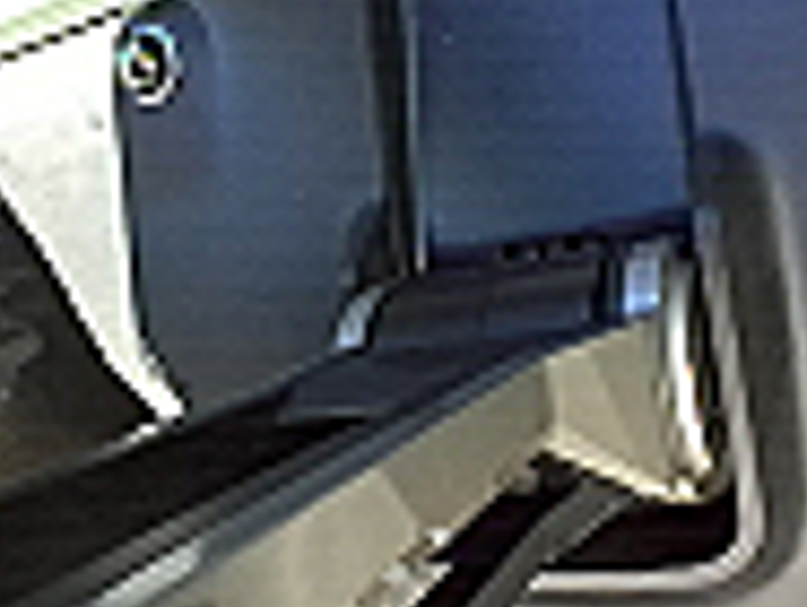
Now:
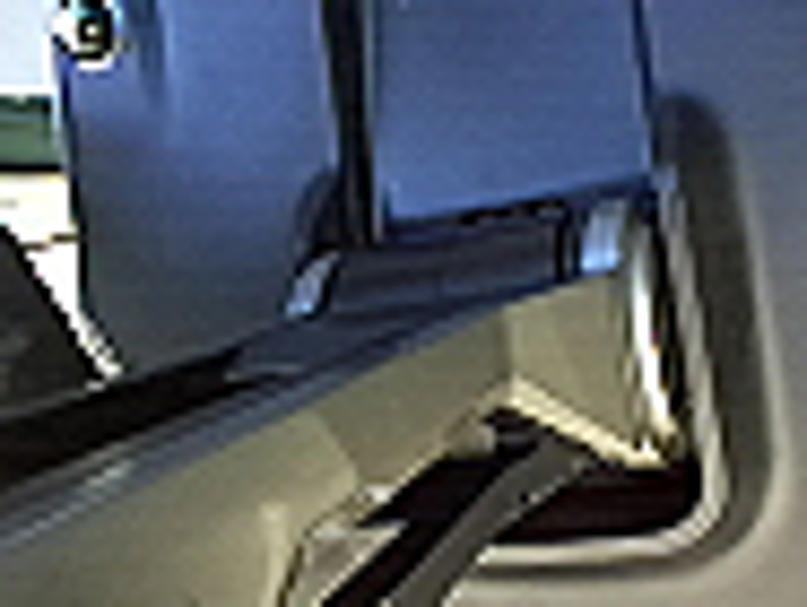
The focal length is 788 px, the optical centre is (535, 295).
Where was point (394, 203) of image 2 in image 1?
[438, 236]
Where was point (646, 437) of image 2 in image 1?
[681, 477]
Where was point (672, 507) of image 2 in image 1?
[708, 541]
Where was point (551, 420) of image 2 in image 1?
[589, 463]
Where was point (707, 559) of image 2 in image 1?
[742, 593]
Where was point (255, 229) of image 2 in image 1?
[303, 259]
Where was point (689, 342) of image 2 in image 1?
[729, 383]
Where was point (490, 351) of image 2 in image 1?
[533, 400]
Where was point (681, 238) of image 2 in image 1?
[720, 280]
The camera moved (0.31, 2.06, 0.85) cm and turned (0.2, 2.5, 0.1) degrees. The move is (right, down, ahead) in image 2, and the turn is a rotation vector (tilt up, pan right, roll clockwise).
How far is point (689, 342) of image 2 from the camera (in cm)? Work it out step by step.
Same point in image 1: (729, 383)
Lens distortion: small
Corrected for the turn = (729, 383) rotated by (-0.2, -2.5, -0.1) degrees = (693, 385)
Parallax in y = 385 - 342 = 43 px
Pixels from centre = 385 - 295 = 90 px
Depth = (focal length * move down - pixels from centre * move ahead) / parallax = (788 * 2.06 - 90 * 0.85) / 43 = (1623.28 - 76.5) / 43 = 1546.78 / 43 = 36.0 cm
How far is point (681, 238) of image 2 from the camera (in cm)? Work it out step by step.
Same point in image 1: (720, 280)
Lens distortion: small
Corrected for the turn = (720, 280) rotated by (-0.2, -2.5, -0.1) degrees = (684, 283)
Parallax in y = 283 - 238 = 45 px
Pixels from centre = 283 - 295 = -12 px
Depth = (focal length * move down - pixels from centre * move ahead) / parallax = (788 * 2.06 - (-12) * 0.85) / 45 = (1623.28 - (-10.2)) / 45 = 1633.48 / 45 = 36.3 cm
